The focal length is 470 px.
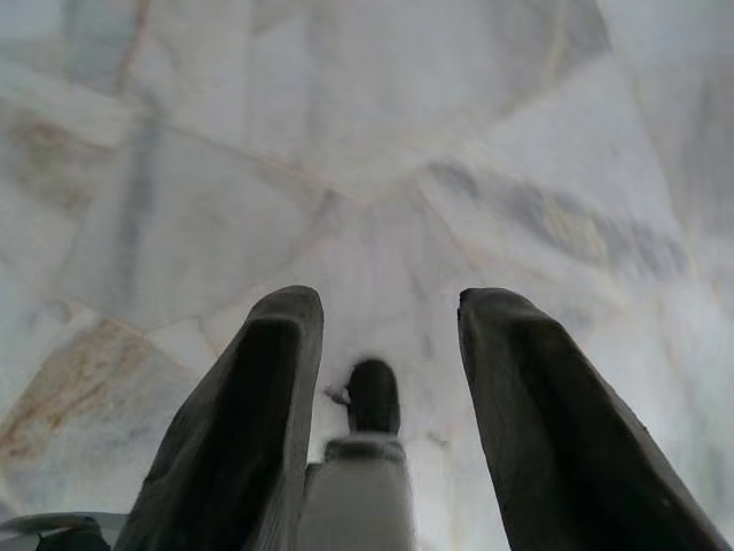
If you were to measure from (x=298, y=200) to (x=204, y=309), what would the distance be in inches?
8.52

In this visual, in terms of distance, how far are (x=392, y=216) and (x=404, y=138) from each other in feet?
0.396

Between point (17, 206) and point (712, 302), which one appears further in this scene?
point (17, 206)

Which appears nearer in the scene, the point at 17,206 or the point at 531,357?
the point at 531,357

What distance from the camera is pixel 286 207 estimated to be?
2.294ft

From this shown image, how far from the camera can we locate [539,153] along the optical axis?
678 mm

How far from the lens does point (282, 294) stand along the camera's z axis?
0.093 m

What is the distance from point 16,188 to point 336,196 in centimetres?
56.8

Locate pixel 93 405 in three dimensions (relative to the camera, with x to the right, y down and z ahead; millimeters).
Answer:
(-408, 207, 699)

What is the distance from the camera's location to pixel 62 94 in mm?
839

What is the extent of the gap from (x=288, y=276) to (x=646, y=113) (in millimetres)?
582

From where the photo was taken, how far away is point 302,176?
27.64 inches

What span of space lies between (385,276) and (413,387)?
0.164 meters

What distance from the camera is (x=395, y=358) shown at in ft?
2.182

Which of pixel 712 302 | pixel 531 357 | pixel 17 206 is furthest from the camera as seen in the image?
pixel 17 206

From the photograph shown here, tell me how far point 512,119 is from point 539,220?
0.157 metres

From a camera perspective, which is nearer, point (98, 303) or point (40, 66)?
point (98, 303)

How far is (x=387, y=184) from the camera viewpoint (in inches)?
27.19

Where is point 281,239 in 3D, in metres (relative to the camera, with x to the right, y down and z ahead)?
(-0.122, -0.045, 0.695)

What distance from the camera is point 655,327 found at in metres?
0.643

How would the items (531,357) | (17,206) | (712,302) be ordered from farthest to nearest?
1. (17,206)
2. (712,302)
3. (531,357)

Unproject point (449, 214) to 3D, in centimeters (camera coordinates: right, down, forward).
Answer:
(12.6, -8.1, 67.9)

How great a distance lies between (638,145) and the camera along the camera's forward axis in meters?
0.670
